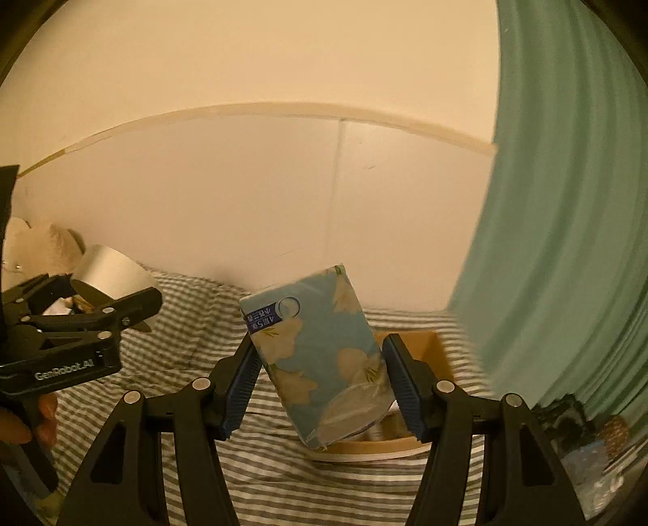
**Question:** The spot at <294, 461> and the spot at <320, 293>: which is further from the camera?
**Answer:** spot at <294, 461>

**Question:** Is the spot at <253, 435> in front of the spot at <203, 304>, as seen from the camera? Reply YES or NO.
**Answer:** YES.

**Question:** In this picture, how far from the camera is the spot at <403, 311> in cm? Just the number.
**Answer:** 58.3

